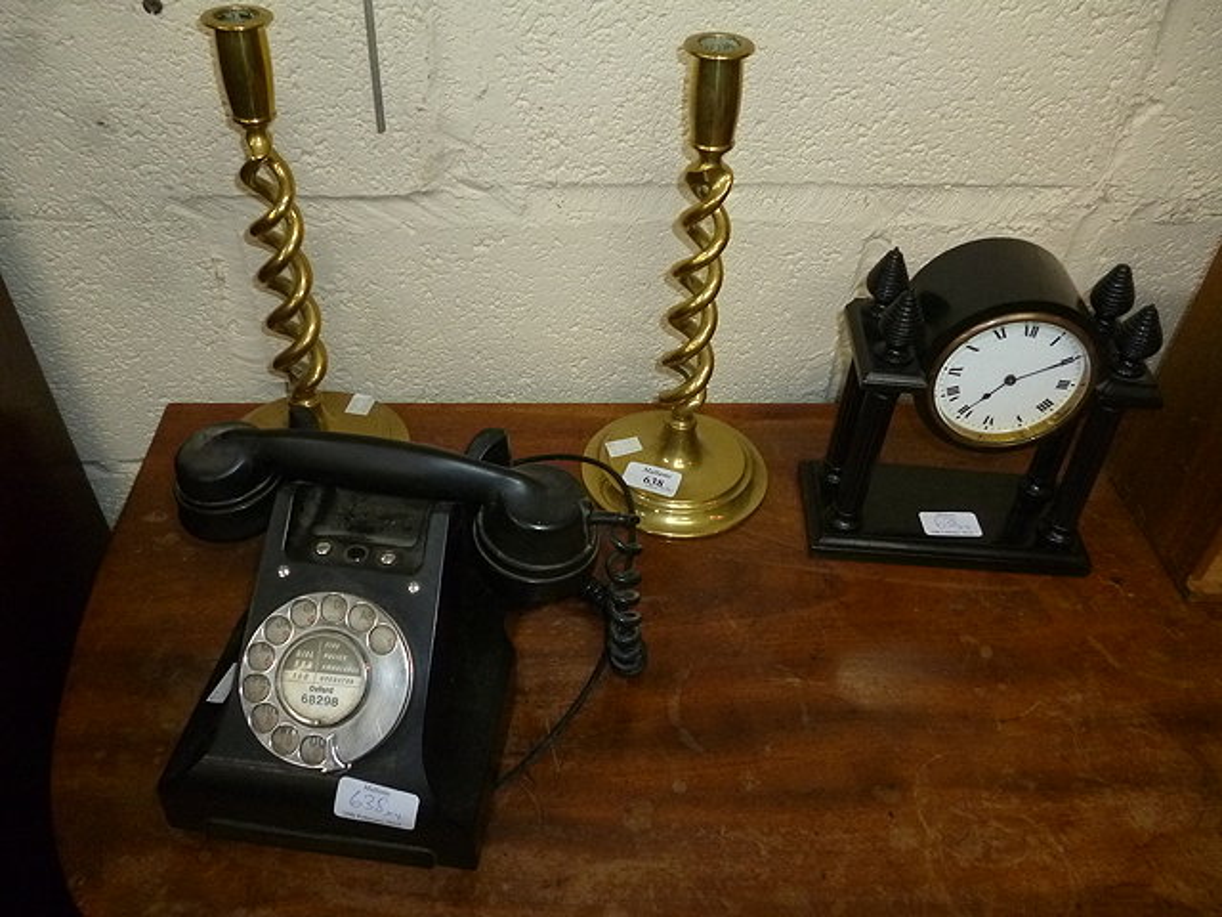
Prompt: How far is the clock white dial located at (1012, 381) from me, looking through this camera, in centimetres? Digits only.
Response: 77.6

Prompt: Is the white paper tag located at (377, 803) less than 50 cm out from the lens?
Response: no

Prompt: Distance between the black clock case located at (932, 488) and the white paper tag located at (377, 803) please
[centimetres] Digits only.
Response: 39.6

